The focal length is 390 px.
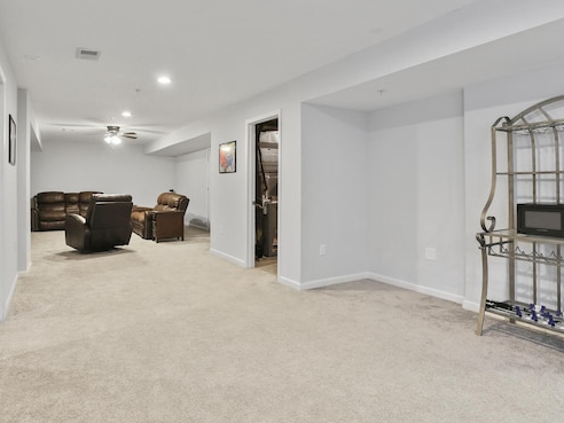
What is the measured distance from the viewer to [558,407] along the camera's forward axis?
2.03 meters

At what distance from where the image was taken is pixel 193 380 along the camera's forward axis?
7.35ft

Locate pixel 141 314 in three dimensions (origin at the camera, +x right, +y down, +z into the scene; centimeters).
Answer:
(-120, 88, 335)

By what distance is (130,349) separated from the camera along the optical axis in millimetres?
2649

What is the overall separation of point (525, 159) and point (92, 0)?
134 inches

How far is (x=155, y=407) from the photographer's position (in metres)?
1.96

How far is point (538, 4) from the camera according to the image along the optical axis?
2.23m

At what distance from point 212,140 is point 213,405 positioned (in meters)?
4.85

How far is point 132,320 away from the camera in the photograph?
3.21 meters

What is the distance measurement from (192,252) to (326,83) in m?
3.77

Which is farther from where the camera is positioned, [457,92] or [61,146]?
[61,146]

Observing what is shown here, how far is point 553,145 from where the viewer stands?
3.02 metres

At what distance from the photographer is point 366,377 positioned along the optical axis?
231cm

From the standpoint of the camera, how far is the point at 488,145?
3.35m

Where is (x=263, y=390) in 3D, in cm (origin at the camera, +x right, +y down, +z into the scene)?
(-10, 96, 215)

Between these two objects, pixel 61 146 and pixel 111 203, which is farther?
pixel 61 146

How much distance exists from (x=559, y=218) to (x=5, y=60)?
4481 millimetres

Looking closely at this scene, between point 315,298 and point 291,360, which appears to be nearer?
point 291,360

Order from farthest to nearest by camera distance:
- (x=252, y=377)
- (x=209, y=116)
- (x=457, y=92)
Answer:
1. (x=209, y=116)
2. (x=457, y=92)
3. (x=252, y=377)

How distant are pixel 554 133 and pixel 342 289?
237 cm

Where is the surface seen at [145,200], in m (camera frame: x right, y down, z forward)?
(-4.05, -0.35, 11.50)

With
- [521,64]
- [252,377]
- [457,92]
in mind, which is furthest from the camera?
[457,92]

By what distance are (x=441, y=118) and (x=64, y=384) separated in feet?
12.4
